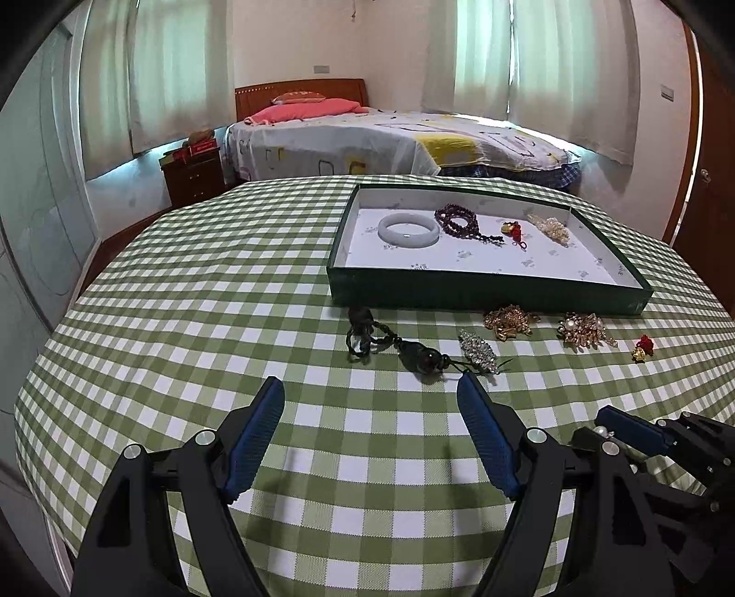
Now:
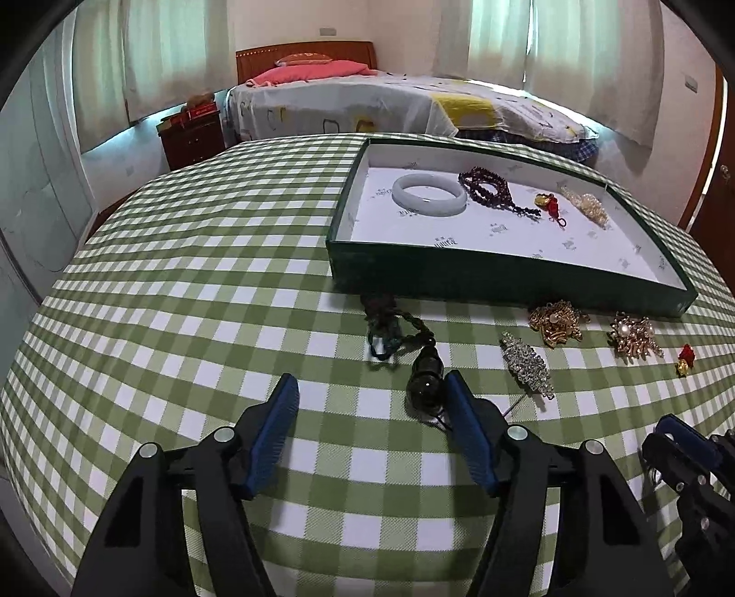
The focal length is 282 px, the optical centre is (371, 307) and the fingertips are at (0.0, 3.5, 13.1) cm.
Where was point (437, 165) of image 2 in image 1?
[417, 204]
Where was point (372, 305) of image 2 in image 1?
[352, 317]
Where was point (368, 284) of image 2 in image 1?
[359, 299]
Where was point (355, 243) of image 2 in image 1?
[349, 268]
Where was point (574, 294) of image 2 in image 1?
[529, 300]
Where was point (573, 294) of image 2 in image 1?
[528, 300]
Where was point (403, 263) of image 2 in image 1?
[382, 282]
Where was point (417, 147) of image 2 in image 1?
[400, 190]
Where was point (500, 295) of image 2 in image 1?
[462, 304]
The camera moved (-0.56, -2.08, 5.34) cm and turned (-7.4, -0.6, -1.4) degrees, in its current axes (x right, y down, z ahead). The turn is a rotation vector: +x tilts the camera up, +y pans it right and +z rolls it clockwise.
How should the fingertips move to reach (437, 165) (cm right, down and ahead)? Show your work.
Same point in image 1: (417, 204)
Lens distortion: too large to triangulate
Depth ≈ 28.6 cm
Right of the camera ≈ 7.5 cm
Down from the camera ≈ -16.2 cm
Offset = (right, down, depth) − fingertips = (7.5, -16.2, 28.6) − (0.0, 3.5, 13.1) = (7.5, -19.7, 15.5) cm
If I closed now, would that point be between the fingertips? no
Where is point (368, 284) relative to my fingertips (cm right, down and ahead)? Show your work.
Same point in image 1: (359, 299)
Lens distortion: small
Corrected for the turn = (359, 299) rotated by (7.4, 0.6, 1.4) degrees = (362, 262)
Disparity in y = 262 − 284 = -22 px
Pixels from centre = 262 − 307 = -45 px
Depth = (focal length × move down − pixels from centre × move ahead) / disparity = (282 × (-2.08) − (-45) × 5.34) / (-22) = (-586.56 − (-240.3)) / (-22) = -346.26 / (-22) = 15.7 cm
Right of the camera = (x − centre x) × depth / focal length = (368 − 371) × 15.7 / 282 = -0.2 cm
Down from the camera = (y − centre y) × depth / focal length = (284 − 307) × 15.7 / 282 = -1.3 cm
Offset = (right, down, depth) − fingertips = (-0.2, -1.3, 15.7) − (0.0, 3.5, 13.1) = (-0.2, -4.8, 2.6) cm
If I closed now, would that point be between the fingertips? no
